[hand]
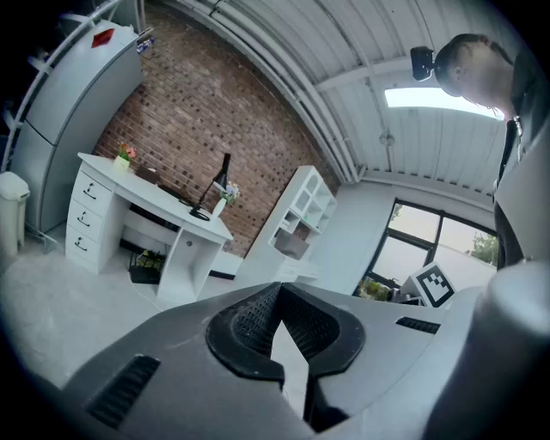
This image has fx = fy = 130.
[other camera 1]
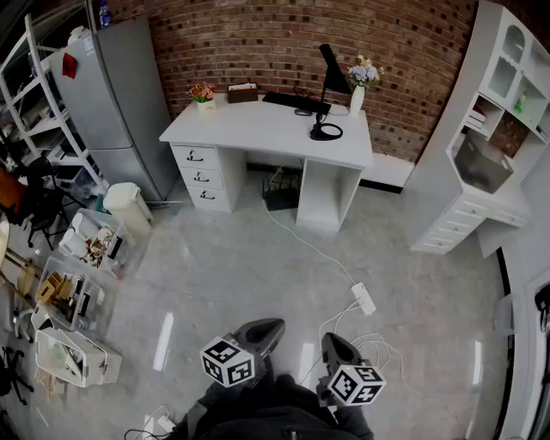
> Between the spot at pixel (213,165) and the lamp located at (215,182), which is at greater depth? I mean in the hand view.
The spot at pixel (213,165)
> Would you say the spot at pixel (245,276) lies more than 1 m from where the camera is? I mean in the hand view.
Yes
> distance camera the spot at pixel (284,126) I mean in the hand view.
1.51 m
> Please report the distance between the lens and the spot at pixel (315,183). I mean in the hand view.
1.71 m
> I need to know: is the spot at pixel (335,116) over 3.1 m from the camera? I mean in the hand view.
No
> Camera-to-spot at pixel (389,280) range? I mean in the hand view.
1.61 m
